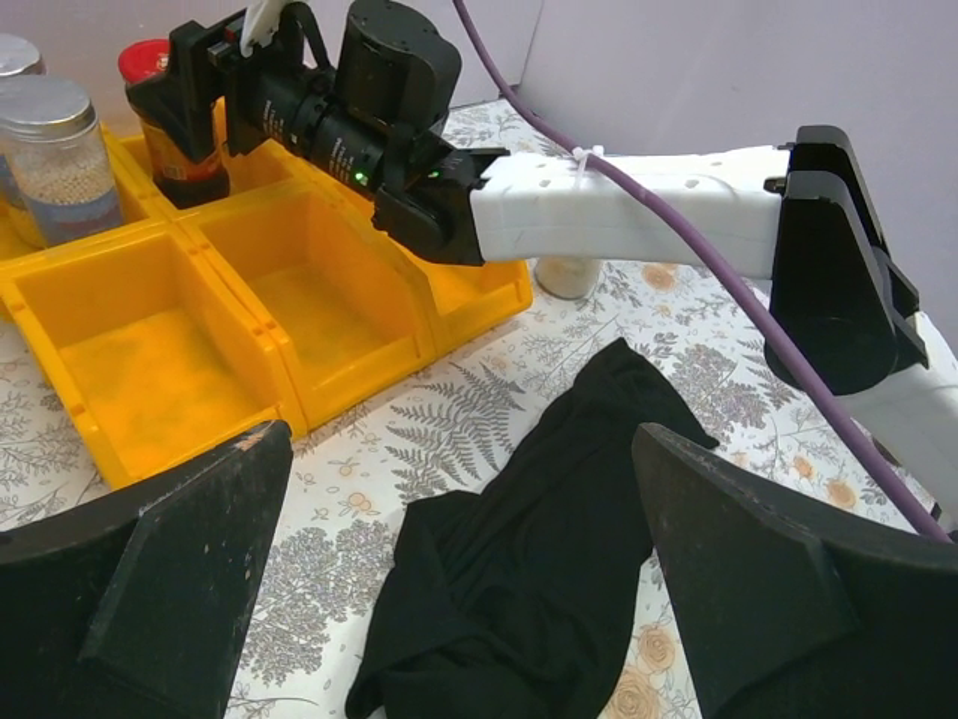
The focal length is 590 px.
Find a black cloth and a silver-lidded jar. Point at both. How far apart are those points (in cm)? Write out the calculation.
Black cloth: pixel (503, 614), depth ≈ 35.9 cm
Silver-lidded jar: pixel (54, 149), depth ≈ 36.8 cm
Offset in the image plane ≈ 40.6 cm
Depth offset = 36.8 − 35.9 = 0.9 cm
Straight-line distance = √(offset in the image plane² + depth offset²) = √(40.6² + 0.9²) = 40.6 cm
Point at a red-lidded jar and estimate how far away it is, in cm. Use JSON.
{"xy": [187, 183], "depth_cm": 48.6}
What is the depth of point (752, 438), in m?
0.55
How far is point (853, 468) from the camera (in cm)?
55.6
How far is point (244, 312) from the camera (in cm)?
39.4
